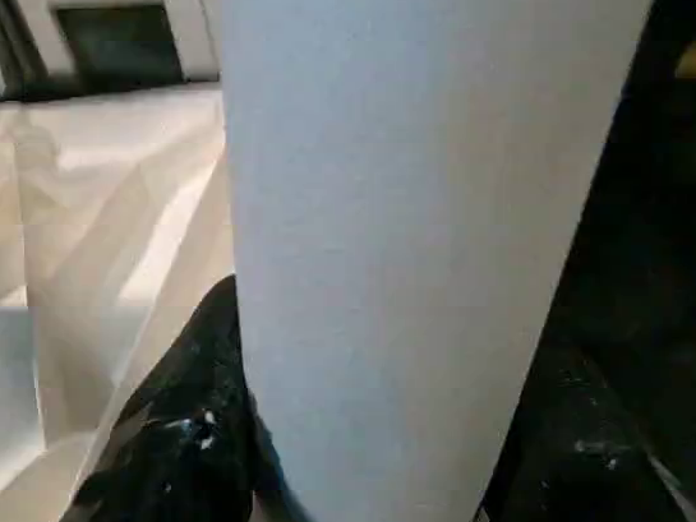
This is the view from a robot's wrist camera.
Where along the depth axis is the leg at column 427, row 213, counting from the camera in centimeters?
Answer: 5.0
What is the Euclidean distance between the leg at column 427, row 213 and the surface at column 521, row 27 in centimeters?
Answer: 1.8
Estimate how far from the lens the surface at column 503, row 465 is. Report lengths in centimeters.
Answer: 7.5
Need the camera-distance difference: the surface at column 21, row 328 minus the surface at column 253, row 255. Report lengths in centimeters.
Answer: 19.6
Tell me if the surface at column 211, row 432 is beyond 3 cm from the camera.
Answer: yes
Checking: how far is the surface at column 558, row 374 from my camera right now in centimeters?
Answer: 7.2
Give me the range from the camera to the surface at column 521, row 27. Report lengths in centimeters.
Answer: 4.3
